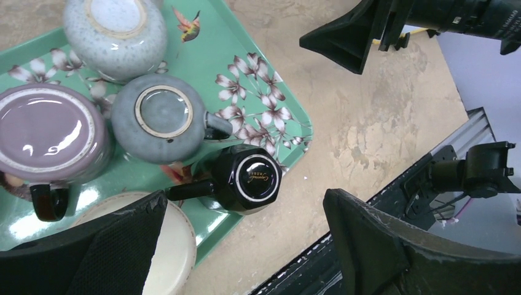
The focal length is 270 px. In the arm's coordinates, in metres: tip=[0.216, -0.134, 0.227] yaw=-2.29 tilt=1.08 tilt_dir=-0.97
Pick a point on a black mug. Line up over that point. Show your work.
Black mug: pixel (236, 187)
Spot straight below the gripper: (198, 197)
Gap right in the image ≈ 0.027 m
Gap up in the image ≈ 0.009 m
Image right, in the arm's axes = (cos(yaw), sin(yaw)) = (cos(-2.29), sin(-2.29)) = (-0.659, -0.752)
Image up, in the arm's axes = (-sin(yaw), cos(yaw)) = (0.752, -0.659)
Move = gap right × image right + gap up × image up = 0.027 × (-0.659, -0.752) + 0.009 × (0.752, -0.659) = (-0.011, -0.026) m
Goal = tip + move = (0.216, -0.134) + (-0.011, -0.026) = (0.205, -0.160) m
Length of the move = √((-0.011)² + (-0.026)²) = 0.028 m
Lined up to begin with (within 0.02 m)? 0.028 ≥ 0.02, so no
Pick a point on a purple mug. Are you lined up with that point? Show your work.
Purple mug: pixel (56, 145)
Spot straight below the gripper: (198, 197)
Gap right in the image ≈ -0.122 m
Gap up in the image ≈ 0.041 m
Image right, in the arm's axes = (cos(yaw), sin(yaw)) = (cos(-2.29), sin(-2.29)) = (-0.659, -0.752)
Image up, in the arm's axes = (-sin(yaw), cos(yaw)) = (0.752, -0.659)
Move = gap right × image right + gap up × image up = -0.122 × (-0.659, -0.752) + 0.041 × (0.752, -0.659) = (0.111, 0.065) m
Goal = tip + move = (0.216, -0.134) + (0.111, 0.065) = (0.327, -0.069) m
Length of the move = √(0.111² + 0.065²) = 0.129 m
Lined up (within 0.02 m)? 0.129 ≥ 0.02, so no
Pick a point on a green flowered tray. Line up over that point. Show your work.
Green flowered tray: pixel (221, 64)
Spot straight below the gripper: (198, 197)
Gap right in the image ≈ 0.038 m
Gap up in the image ≈ 0.192 m
Image right, in the arm's axes = (cos(yaw), sin(yaw)) = (cos(-2.29), sin(-2.29)) = (-0.659, -0.752)
Image up, in the arm's axes = (-sin(yaw), cos(yaw)) = (0.752, -0.659)
Move = gap right × image right + gap up × image up = 0.038 × (-0.659, -0.752) + 0.192 × (0.752, -0.659) = (0.119, -0.155) m
Goal = tip + move = (0.216, -0.134) + (0.119, -0.155) = (0.335, -0.289) m
Length of the move = √(0.119² + (-0.155)²) = 0.195 m
Lined up to begin with (within 0.02 m)? 0.195 ≥ 0.02, so no
